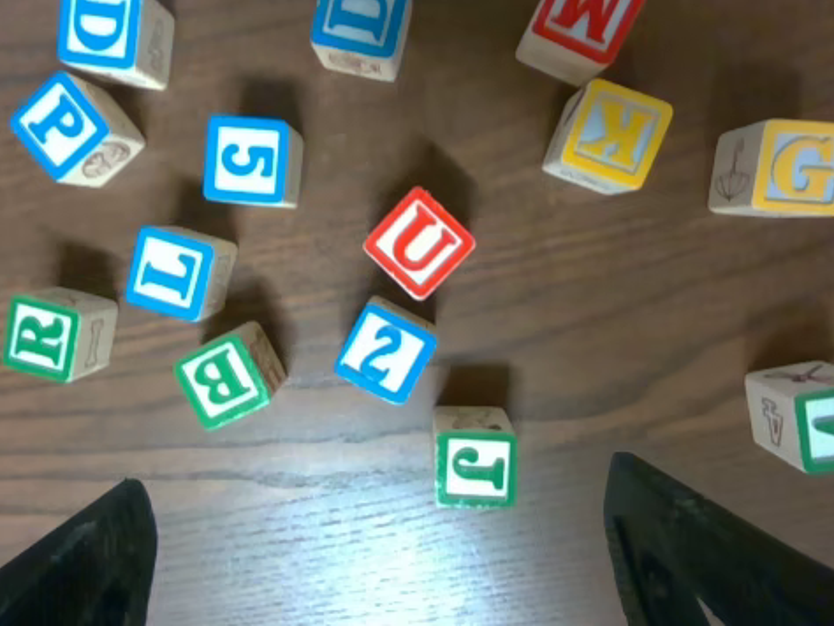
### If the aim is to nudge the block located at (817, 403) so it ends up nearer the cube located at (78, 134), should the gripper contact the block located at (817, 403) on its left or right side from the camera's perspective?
Right

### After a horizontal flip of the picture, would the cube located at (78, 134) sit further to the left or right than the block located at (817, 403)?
Right

